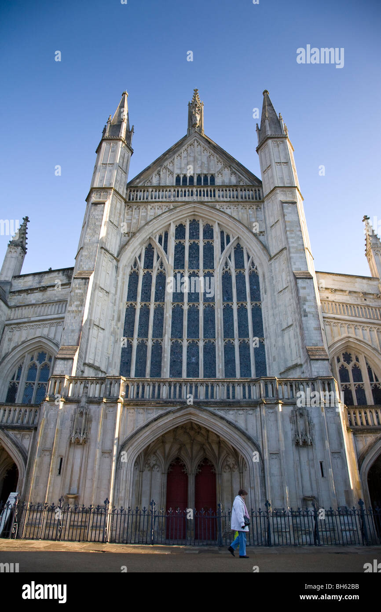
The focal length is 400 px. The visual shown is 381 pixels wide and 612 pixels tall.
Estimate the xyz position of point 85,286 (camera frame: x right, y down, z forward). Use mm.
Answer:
(-4018, -730, 15414)

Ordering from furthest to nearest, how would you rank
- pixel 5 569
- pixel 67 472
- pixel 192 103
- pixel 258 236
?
pixel 192 103 > pixel 258 236 > pixel 67 472 > pixel 5 569

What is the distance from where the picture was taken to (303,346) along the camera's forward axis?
13977 millimetres

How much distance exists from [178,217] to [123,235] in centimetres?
284

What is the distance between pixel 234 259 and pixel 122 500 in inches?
437

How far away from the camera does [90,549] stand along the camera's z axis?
8.32m

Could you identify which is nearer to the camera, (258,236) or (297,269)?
(297,269)

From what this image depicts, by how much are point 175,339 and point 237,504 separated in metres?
9.37

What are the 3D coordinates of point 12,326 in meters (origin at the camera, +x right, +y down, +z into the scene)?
(-8.03, 0.94, 18.25)

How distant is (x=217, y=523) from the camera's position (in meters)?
12.9

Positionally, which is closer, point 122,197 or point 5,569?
point 5,569

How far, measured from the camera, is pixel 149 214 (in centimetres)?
1962

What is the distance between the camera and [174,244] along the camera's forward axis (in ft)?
62.1

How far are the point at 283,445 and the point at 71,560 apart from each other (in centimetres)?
680

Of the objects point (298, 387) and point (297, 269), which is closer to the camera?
point (298, 387)

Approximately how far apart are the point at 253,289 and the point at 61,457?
10.1m

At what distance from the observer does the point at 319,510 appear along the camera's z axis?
10703 mm

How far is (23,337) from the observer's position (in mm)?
17828

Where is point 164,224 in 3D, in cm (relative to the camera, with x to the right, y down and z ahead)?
(-123, -392, 1939)

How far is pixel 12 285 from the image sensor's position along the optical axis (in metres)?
19.6

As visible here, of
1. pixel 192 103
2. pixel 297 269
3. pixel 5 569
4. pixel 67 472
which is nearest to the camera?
pixel 5 569

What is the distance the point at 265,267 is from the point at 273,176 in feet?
15.6

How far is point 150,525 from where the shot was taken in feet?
40.7
